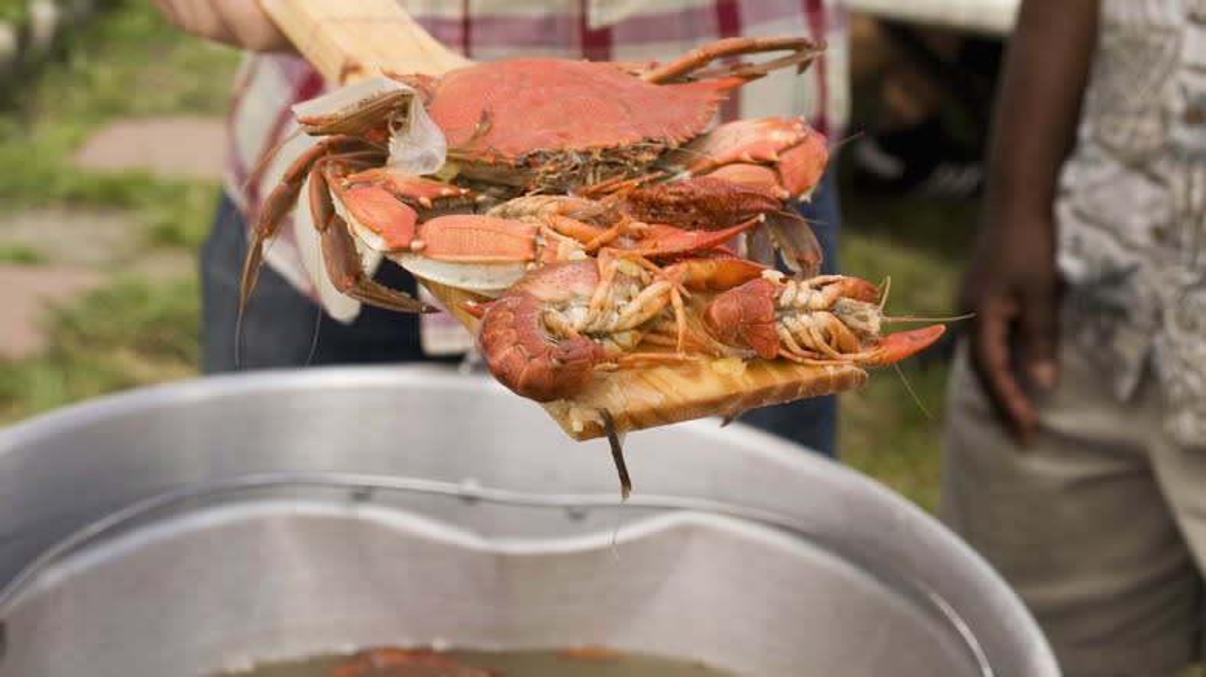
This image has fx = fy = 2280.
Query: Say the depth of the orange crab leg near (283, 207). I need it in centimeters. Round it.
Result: 101
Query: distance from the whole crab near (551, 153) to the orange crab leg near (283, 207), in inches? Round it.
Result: 5
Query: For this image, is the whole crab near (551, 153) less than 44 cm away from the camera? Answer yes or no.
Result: No
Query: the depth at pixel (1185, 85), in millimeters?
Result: 1275
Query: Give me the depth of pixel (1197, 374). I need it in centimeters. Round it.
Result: 127
